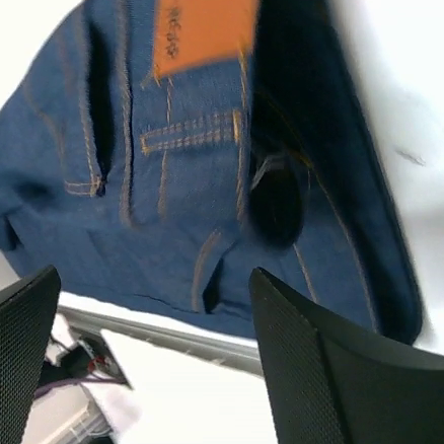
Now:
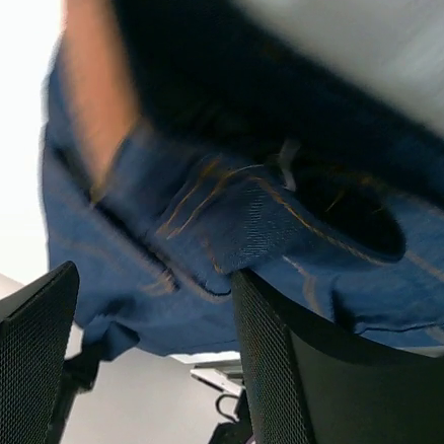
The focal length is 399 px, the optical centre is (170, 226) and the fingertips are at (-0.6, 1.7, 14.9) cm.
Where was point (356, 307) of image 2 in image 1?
[227, 286]
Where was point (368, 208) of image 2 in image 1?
[292, 195]
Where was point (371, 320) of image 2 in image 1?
[230, 304]
